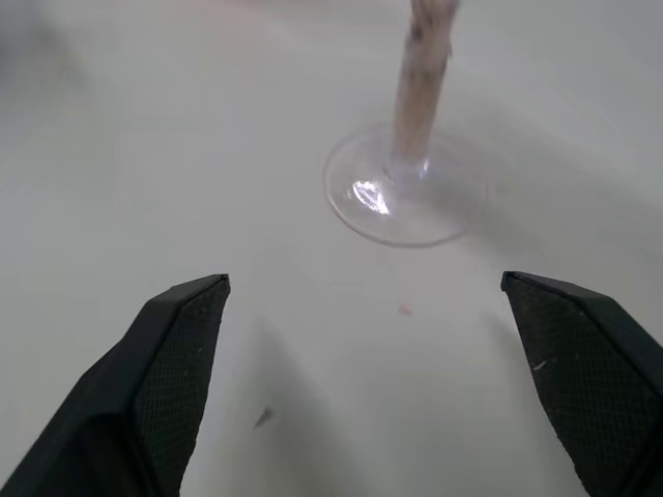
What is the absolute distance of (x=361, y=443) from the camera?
0.355 feet

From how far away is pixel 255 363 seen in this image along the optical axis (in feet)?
0.40

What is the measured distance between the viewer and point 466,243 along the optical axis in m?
0.15

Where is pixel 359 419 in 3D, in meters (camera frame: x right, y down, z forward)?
(0.009, 0.047, 0.113)

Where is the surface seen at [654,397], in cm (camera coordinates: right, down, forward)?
(4.7, 2.1, 5.8)

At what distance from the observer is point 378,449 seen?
0.348 ft

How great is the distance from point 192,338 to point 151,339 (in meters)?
0.01

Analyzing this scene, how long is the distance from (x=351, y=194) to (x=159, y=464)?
123 millimetres

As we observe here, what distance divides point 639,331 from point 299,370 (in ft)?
0.28

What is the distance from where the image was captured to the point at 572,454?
74 millimetres

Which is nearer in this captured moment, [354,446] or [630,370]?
[630,370]

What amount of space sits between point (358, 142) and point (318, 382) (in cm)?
10.7

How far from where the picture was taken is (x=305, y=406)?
116mm

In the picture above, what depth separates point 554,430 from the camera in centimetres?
8.0

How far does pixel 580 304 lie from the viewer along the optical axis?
0.246ft

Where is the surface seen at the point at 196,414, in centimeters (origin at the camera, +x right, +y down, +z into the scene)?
(-2.5, 3.2, 7.8)

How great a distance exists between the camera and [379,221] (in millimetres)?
159

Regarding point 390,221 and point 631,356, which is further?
point 390,221

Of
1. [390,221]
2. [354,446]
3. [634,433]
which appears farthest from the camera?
[390,221]

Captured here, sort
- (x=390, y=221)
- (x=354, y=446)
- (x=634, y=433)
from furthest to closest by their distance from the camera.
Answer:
(x=390, y=221) → (x=354, y=446) → (x=634, y=433)

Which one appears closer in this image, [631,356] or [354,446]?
[631,356]

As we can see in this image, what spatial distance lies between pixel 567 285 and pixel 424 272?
6.1cm

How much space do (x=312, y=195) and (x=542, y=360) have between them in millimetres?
107
